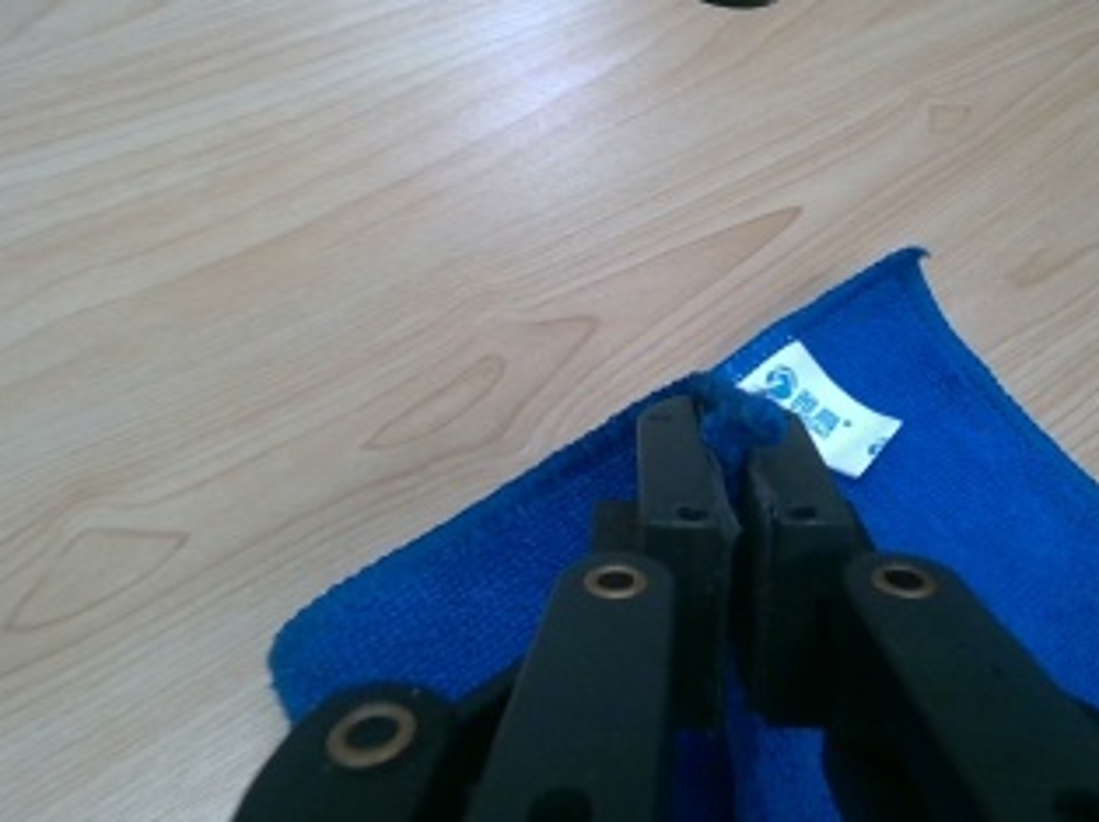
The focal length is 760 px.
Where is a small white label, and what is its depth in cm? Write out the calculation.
Location: (852, 431)
Opposite edges: (763, 365), (876, 453)
Apparent span = sqrt((876 - 763)^2 + (453 - 365)^2) = 143 px
Actual span ≈ 3.3 cm
Distance = focal length * actual span / apparent span = 760 * 3.3 / 143 = 17.5 cm
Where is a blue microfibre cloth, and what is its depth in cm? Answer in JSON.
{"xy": [974, 498], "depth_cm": 17.3}
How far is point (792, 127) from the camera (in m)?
0.233
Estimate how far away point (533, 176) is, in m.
0.209
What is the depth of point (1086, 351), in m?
0.202
